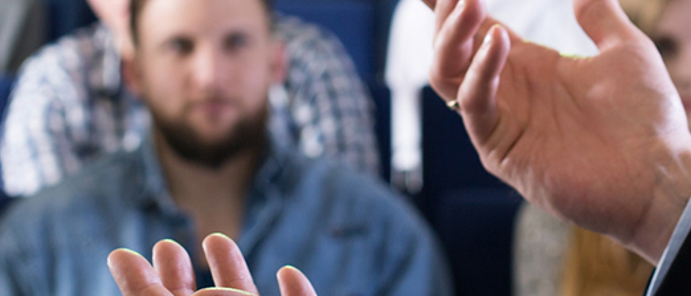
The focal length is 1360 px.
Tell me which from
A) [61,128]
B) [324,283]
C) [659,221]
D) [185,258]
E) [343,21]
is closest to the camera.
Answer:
[185,258]

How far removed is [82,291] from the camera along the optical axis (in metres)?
1.28

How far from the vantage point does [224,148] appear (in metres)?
1.37

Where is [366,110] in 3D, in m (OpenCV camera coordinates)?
(0.03, -0.05, 1.81)

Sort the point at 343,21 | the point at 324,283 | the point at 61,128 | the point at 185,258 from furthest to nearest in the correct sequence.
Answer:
the point at 343,21, the point at 61,128, the point at 324,283, the point at 185,258

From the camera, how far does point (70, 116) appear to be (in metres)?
1.74

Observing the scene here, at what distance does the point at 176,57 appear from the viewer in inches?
56.1

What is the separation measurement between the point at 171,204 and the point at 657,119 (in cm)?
76

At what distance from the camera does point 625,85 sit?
2.12 feet

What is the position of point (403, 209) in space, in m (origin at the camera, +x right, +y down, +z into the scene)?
(0.06, 0.06, 1.36)

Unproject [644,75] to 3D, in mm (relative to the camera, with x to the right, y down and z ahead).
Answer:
(138, -33, 647)

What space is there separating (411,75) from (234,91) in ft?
2.44

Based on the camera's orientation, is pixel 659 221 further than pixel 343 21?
No

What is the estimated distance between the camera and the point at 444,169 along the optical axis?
1831mm

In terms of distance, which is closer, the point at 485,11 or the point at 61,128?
the point at 485,11

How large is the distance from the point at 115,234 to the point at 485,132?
2.41 feet

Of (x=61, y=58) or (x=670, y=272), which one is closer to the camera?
(x=670, y=272)

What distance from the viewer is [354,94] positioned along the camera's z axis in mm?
1809

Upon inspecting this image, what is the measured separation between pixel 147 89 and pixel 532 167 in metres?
0.84

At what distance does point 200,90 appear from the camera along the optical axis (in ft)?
4.53

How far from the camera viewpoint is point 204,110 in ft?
4.51

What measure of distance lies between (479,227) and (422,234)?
17cm

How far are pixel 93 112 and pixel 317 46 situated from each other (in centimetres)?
31
